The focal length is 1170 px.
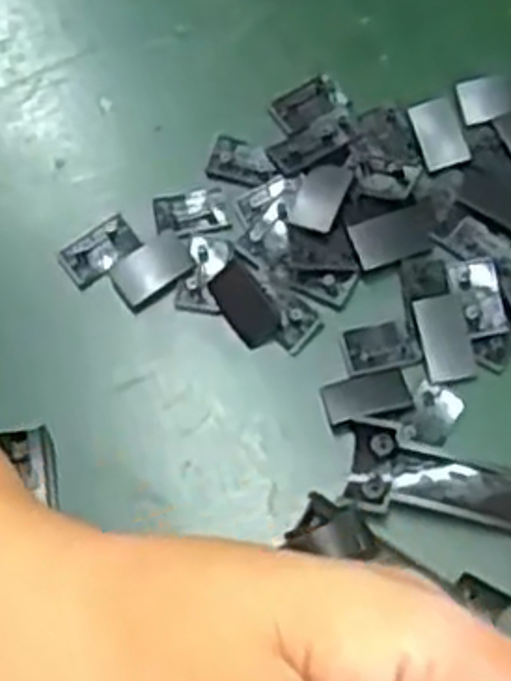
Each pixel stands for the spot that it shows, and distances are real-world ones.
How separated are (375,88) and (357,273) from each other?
7.2 centimetres

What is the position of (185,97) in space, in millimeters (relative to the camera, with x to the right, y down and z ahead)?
(-25, -85, 405)

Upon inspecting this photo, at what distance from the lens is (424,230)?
1.238 feet

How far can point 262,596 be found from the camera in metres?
0.201

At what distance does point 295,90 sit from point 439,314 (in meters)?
0.097

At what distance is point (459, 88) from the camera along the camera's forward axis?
394 millimetres

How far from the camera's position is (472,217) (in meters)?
0.380

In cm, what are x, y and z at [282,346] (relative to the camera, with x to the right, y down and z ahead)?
(0.8, 0.1, 37.4)

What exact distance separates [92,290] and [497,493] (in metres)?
0.141

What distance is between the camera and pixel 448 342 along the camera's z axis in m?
0.366

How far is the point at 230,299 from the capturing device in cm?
37.7

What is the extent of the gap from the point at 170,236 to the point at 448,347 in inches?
3.79

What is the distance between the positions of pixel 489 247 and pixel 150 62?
13.8 centimetres

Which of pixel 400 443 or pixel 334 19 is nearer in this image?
pixel 400 443

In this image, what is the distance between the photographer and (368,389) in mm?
364

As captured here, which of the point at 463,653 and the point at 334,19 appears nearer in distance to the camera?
the point at 463,653

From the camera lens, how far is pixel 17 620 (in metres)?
0.211

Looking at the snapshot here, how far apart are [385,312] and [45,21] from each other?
168mm

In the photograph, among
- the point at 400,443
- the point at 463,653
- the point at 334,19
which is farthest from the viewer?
the point at 334,19

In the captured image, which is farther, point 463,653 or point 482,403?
point 482,403

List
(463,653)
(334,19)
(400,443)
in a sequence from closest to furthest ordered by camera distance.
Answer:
(463,653) < (400,443) < (334,19)

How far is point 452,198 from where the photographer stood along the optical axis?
381mm

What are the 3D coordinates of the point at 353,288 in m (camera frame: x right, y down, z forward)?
(0.031, -0.017, 0.376)
